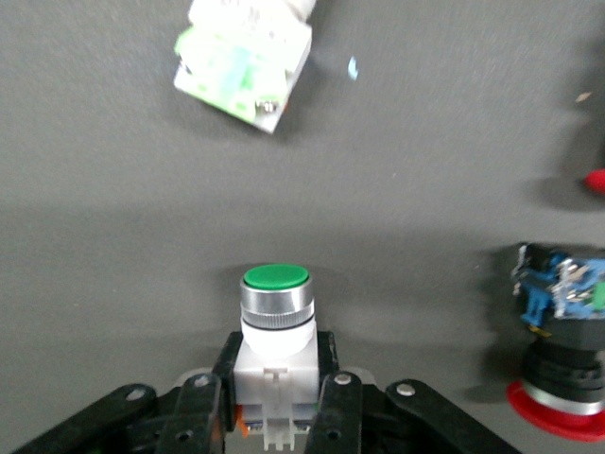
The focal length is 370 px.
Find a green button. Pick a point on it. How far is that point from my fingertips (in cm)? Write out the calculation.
Where the fingertips would meet: at (282, 369), depth ~ 16.4 cm
Green button: at (278, 276), depth ~ 14.5 cm
Forward = object depth - fingertip depth = 14.5 - 16.4 = -1.9 cm
Right of the fingertips ~ 0.0 cm
Down from the fingertips ~ -4.4 cm
Straight-line distance = sqrt(forward**2 + right**2 + down**2) = sqrt((-1.9)**2 + 0.0**2 + (-4.4)**2) = 4.8 cm
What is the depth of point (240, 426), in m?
0.137
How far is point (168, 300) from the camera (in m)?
0.162
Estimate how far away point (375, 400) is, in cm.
11.4
